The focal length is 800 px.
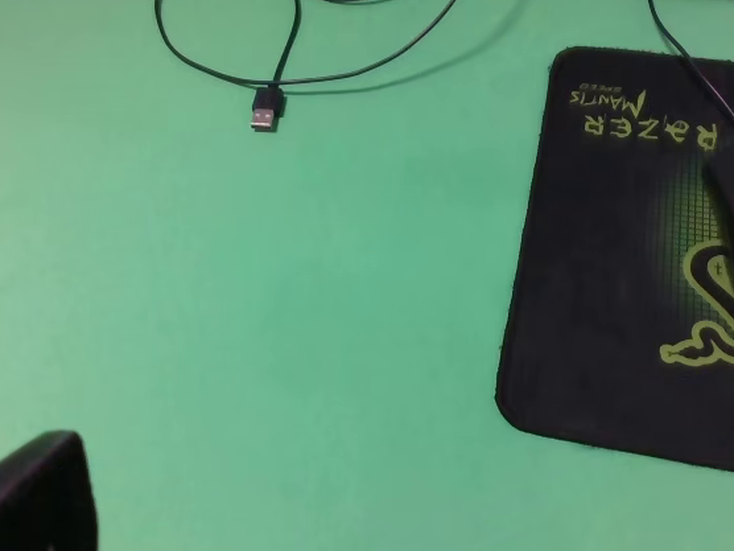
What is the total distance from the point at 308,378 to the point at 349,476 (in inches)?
2.05

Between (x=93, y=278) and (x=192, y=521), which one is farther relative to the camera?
(x=93, y=278)

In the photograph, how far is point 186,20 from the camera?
52.0cm

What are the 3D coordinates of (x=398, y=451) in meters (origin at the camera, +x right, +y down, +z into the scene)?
(0.014, 0.079, 0.359)

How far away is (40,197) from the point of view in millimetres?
452

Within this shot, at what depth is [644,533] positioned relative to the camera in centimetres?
33.2

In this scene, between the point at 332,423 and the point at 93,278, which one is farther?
the point at 93,278

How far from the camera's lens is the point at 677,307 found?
383 mm

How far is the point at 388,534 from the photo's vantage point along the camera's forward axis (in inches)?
13.38

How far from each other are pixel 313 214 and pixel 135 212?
98mm

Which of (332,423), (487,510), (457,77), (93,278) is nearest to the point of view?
(487,510)

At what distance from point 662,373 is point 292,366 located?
172mm

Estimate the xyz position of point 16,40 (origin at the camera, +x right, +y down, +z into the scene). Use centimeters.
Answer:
(-22.2, -14.9, 52.1)

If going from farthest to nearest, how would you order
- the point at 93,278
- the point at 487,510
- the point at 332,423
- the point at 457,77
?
1. the point at 457,77
2. the point at 93,278
3. the point at 332,423
4. the point at 487,510

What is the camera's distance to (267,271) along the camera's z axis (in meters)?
0.415

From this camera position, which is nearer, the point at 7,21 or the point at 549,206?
the point at 549,206

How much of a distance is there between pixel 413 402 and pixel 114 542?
14.3cm

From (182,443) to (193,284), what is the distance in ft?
0.279

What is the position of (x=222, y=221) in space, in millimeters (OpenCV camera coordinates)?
(-78, -29, 434)

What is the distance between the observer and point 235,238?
0.427m

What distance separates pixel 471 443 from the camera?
358mm

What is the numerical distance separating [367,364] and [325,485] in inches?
2.40

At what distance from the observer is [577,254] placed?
404 mm
